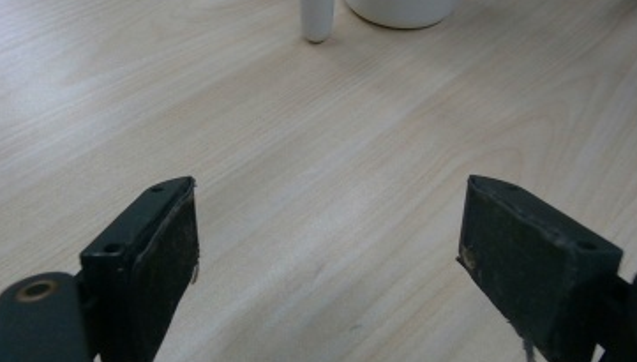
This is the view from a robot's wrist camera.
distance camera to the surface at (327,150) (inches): 6.8
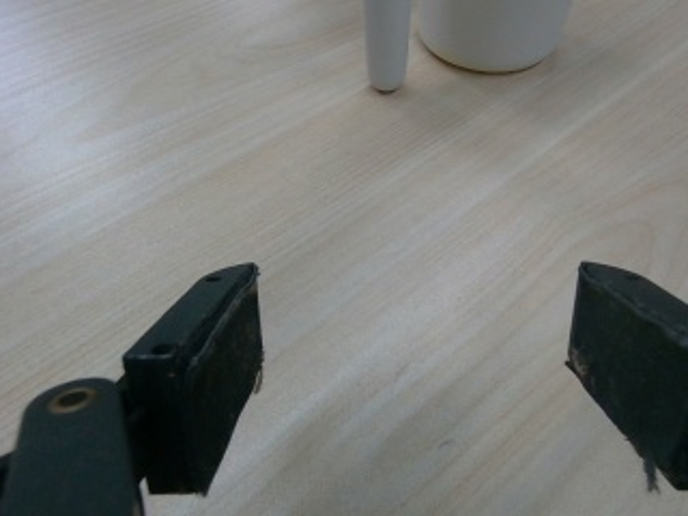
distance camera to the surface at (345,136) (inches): 7.7
